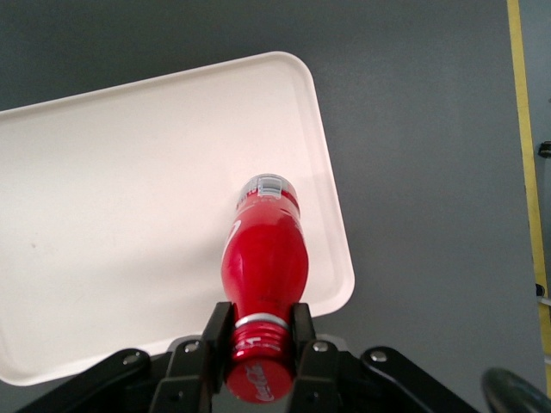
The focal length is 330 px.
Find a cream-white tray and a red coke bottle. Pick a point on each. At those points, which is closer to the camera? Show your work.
Cream-white tray: pixel (129, 206), depth ≈ 32.8 cm
Red coke bottle: pixel (266, 268), depth ≈ 15.2 cm
Depths: 15.2 < 32.8
Closer: red coke bottle
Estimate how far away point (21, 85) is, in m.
0.313
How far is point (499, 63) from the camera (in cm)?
34.0
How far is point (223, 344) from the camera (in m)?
0.129
